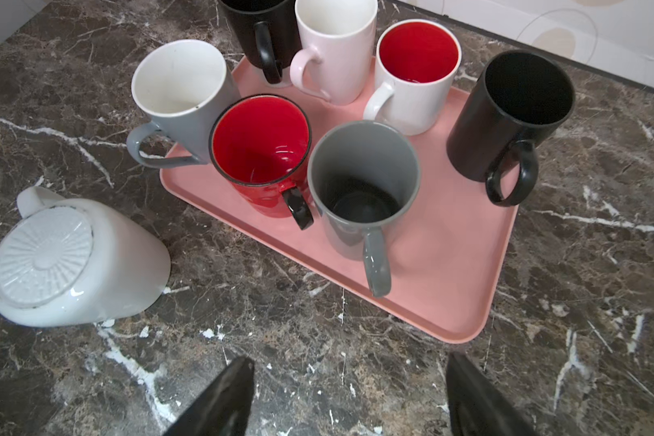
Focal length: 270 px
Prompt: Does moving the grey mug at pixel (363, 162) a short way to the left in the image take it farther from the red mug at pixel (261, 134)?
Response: No.

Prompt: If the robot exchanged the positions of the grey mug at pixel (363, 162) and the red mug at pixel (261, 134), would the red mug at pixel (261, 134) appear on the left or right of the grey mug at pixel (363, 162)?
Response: Right.

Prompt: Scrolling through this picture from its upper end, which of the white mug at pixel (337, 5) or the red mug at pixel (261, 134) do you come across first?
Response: The white mug.

